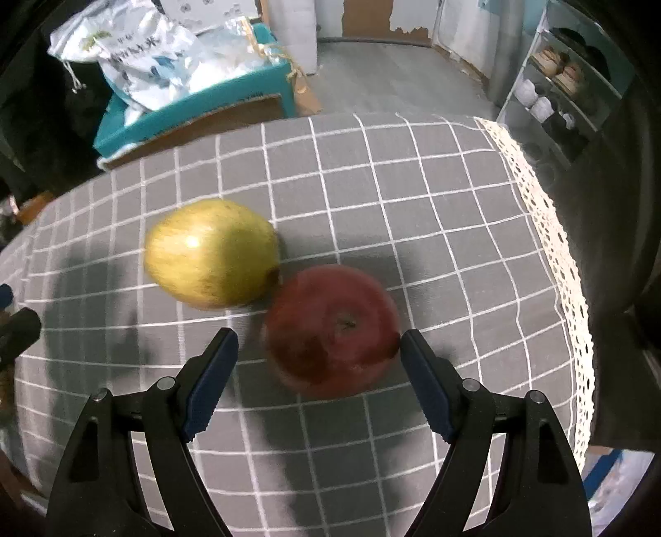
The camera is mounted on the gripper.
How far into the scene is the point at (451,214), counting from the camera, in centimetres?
About 17 cm.
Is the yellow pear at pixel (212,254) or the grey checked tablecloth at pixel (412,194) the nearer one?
The yellow pear.
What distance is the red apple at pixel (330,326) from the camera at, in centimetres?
About 10 cm.
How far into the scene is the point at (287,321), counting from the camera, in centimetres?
About 10 cm.
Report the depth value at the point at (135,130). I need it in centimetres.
About 27 cm.
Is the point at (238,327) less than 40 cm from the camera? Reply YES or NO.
YES.
